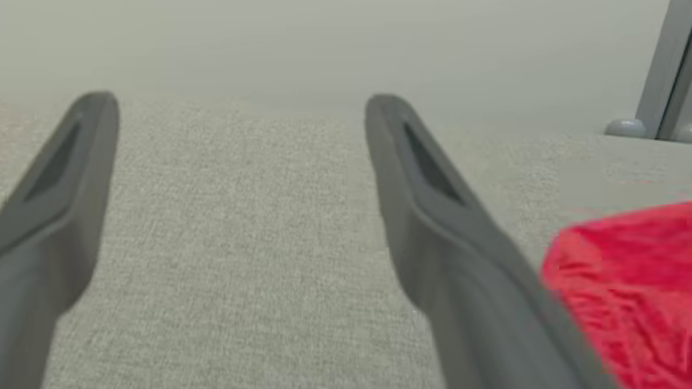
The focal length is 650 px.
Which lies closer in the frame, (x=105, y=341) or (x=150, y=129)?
(x=105, y=341)

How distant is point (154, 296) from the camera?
293mm

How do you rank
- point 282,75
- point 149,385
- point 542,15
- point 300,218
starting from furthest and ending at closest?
point 282,75, point 542,15, point 300,218, point 149,385

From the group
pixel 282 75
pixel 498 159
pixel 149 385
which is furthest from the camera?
pixel 282 75

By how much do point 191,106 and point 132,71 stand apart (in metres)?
0.358

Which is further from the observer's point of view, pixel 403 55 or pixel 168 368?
pixel 403 55

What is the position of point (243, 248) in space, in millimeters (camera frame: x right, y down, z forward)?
(-50, 26, 322)

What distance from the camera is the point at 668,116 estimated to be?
76.5 centimetres

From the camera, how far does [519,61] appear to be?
2.380 feet

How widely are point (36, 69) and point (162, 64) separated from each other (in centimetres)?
17.5

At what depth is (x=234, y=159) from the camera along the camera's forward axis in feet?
1.293

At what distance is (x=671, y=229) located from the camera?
1.081ft

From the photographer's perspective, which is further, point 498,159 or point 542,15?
point 542,15

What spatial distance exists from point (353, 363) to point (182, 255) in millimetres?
97

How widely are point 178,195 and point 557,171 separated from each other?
22.3 cm

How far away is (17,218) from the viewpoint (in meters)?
0.075

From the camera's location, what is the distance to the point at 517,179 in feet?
1.302

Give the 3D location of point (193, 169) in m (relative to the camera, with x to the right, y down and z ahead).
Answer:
(-0.089, -0.014, 0.379)

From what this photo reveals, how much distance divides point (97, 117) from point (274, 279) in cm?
22.2

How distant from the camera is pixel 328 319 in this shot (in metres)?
0.291

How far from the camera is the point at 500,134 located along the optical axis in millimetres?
451

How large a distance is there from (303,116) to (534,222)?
168 millimetres

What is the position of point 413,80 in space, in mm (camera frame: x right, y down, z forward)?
(78, -130, 746)
